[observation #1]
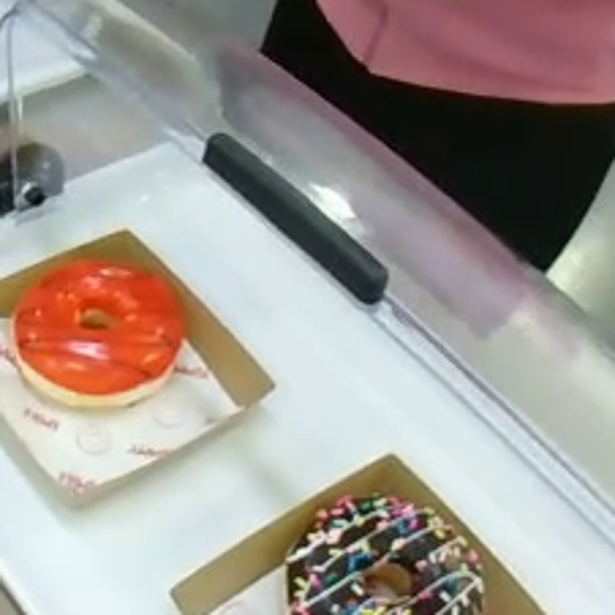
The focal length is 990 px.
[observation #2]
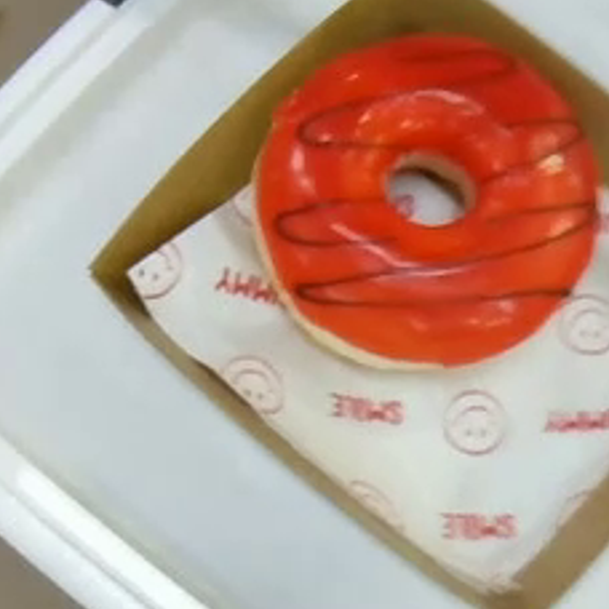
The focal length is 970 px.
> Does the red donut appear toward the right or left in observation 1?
left
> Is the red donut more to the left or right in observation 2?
right
